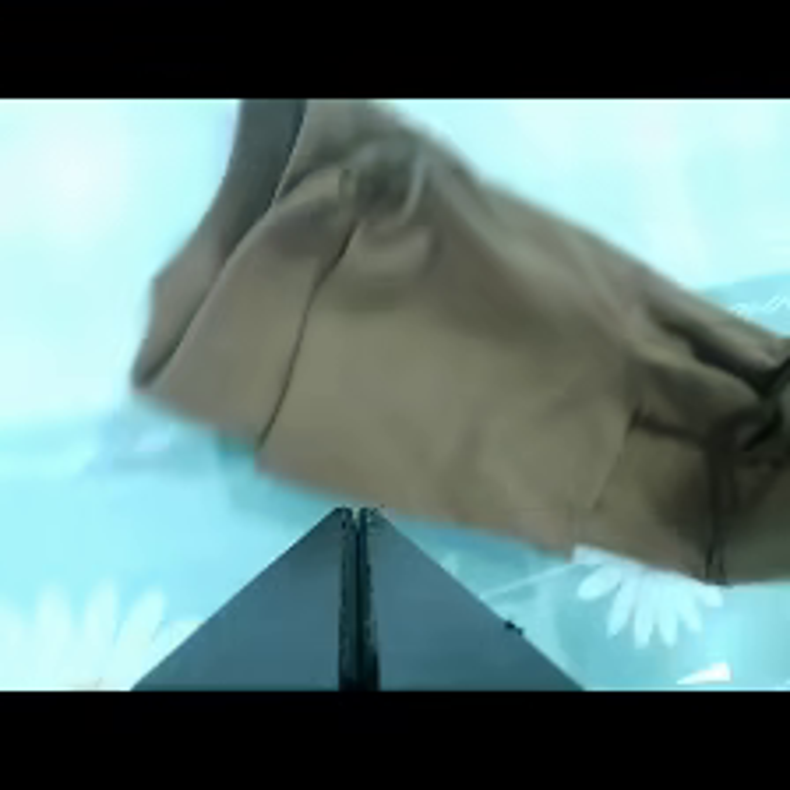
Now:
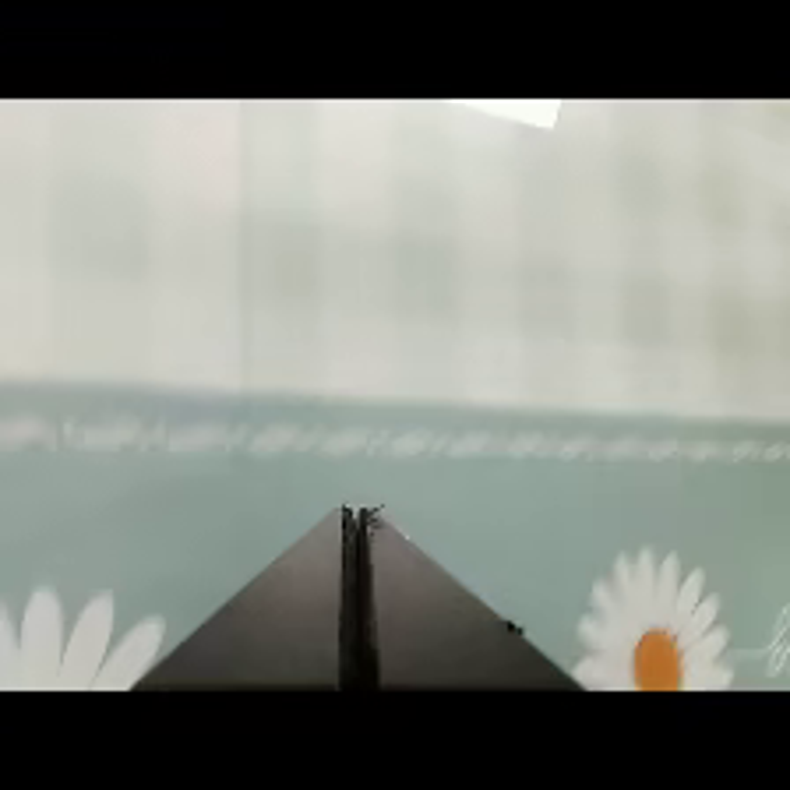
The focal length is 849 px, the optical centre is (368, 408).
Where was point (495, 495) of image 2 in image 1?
[471, 428]
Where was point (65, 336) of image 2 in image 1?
[24, 380]
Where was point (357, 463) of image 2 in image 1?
[328, 430]
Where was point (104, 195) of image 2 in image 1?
[30, 234]
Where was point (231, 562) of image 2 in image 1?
[220, 547]
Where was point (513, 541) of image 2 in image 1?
[494, 468]
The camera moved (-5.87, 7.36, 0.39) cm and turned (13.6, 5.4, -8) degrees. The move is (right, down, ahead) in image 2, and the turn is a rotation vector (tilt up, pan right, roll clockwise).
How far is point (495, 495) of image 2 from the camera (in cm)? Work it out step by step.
In image 1: (471, 428)
Lens distortion: small
Without the rotation = (471, 428) rotated by (-13.6, -5.4, 8) degrees = (374, 642)
Parallax in y = 642 - 495 = 147 px
Pixels from centre = 642 - 408 = 234 px
Depth = (focal length * move down - pixels from centre * move ahead) / parallax = (849 * 7.36 - 234 * 0.39) / 147 = (6248.64 - 91.26) / 147 = 6157.38 / 147 = 41.9 cm
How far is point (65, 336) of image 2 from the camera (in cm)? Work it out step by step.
In image 1: (24, 380)
Lens distortion: small
Without the rotation = (24, 380) rotated by (-13.6, -5.4, 8) degrees = (-86, 530)
Parallax in y = 530 - 336 = 194 px
Pixels from centre = 530 - 408 = 122 px
Depth = (focal length * move down - pixels from centre * move ahead) / parallax = (849 * 7.36 - 122 * 0.39) / 194 = (6248.64 - 47.58) / 194 = 6201.06 / 194 = 32.0 cm
